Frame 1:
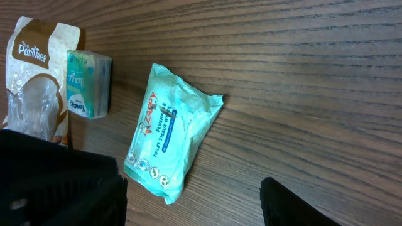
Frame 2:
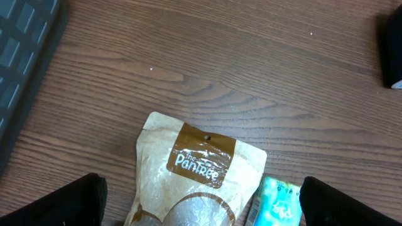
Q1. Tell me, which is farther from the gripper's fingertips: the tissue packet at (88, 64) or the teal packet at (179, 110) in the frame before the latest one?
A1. the tissue packet

